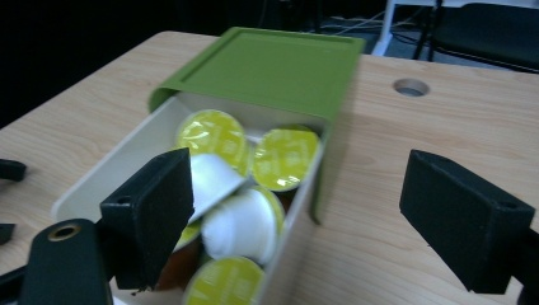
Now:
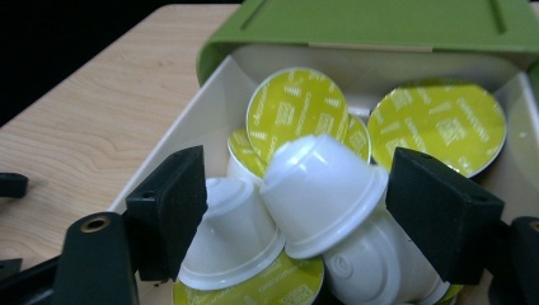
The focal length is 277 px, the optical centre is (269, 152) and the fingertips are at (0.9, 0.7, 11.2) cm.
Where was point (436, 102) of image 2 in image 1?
[291, 140]
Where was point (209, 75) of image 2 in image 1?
[157, 107]
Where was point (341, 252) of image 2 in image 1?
[207, 222]
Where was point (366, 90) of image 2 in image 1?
[260, 127]
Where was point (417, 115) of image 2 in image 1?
[280, 146]
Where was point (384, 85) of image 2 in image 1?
[269, 125]
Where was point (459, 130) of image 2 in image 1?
[297, 158]
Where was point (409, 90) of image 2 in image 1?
[280, 131]
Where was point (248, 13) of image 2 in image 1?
[187, 71]
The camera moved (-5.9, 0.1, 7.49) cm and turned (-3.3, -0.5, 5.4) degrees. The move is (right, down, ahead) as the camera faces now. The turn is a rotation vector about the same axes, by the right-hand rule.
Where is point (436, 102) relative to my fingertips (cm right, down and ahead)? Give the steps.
In image 1: (291, 140)
Lens distortion: small
Without the rotation = (291, 140) rotated by (3.3, 0.5, -5.4) degrees = (292, 122)
Disparity in x = 292 − 436 = -144 px
Pixels from centre = 292 − 269 = 23 px
Depth = (focal length × move right − pixels from centre × move ahead) / disparity = (277 × (-5.9) − 23 × 7.49) / (-144) = (-1634.3 − 172.27) / (-144) = -1806.57 / (-144) = 12.5 cm
Right of the camera = (x − centre x) × depth / focal length = (436 − 269) × 12.5 / 277 = 7.5 cm
Down from the camera = (y − centre y) × depth / focal length = (102 − 152) × 12.5 / 277 = -2.3 cm
Offset = (right, down, depth) − fingertips = (7.5, -2.3, 12.5) − (0.9, 0.7, 11.2) = (6.6, -3.0, 1.3) cm
Between the fingers? no
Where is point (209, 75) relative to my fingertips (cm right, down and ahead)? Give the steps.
In image 1: (157, 107)
Lens distortion: small
Without the rotation = (157, 107) rotated by (3.3, 0.5, -5.4) degrees = (154, 101)
Disparity in x = 154 − 209 = -55 px
Pixels from centre = 154 − 269 = -115 px
Depth = (focal length × move right − pixels from centre × move ahead) / disparity = (277 × (-5.9) − (-115) × 7.49) / (-55) = (-1634.3 − (-861.35)) / (-55) = -772.95 / (-55) = 14.1 cm
Right of the camera = (x − centre x) × depth / focal length = (209 − 269) × 14.1 / 277 = -3.1 cm
Down from the camera = (y − centre y) × depth / focal length = (75 − 152) × 14.1 / 277 = -3.9 cm
Offset = (right, down, depth) − fingertips = (-3.1, -3.9, 14.1) − (0.9, 0.7, 11.2) = (-4.0, -4.6, 2.9) cm
Between the fingers? no
